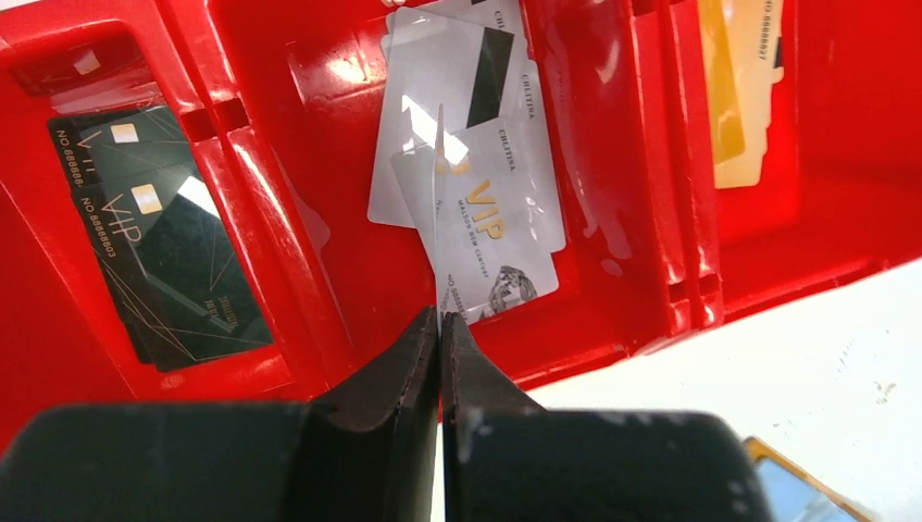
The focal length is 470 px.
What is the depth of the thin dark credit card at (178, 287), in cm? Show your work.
Actual span ≈ 9.0 cm
Edge pixels: (126, 165), (210, 360)
Span in pixels = √((210 − 126)² + (360 − 165)²) = 212 px
Depth = focal length × actual span ÷ span in pixels = 470 × 9.0 ÷ 212 = 20.0 cm
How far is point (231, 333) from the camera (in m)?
0.214
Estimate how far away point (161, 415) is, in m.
0.032
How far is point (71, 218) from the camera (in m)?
0.190
